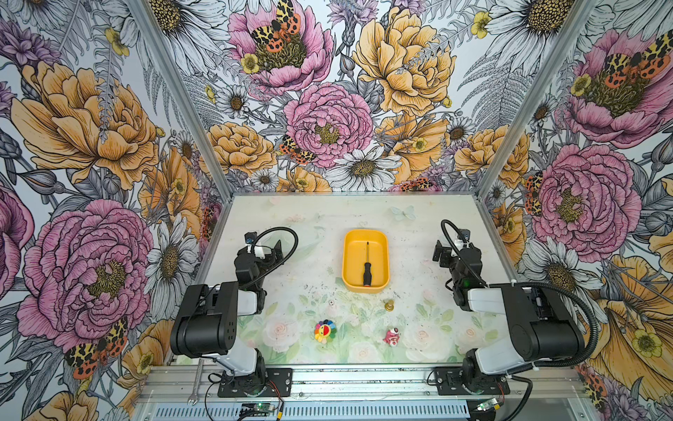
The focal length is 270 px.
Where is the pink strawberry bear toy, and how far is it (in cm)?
(392, 337), 79.4 cm
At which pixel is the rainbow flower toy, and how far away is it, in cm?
(325, 331), 83.5 cm
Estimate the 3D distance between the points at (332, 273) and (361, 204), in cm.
38.3
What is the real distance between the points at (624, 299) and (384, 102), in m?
0.868
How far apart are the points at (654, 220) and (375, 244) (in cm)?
73.1
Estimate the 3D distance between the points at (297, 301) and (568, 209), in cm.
89.9
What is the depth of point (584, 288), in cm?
75.1
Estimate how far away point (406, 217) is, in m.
1.156
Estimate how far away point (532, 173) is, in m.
0.952
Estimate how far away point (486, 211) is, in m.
1.238
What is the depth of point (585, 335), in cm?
74.9
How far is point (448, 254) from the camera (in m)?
0.854
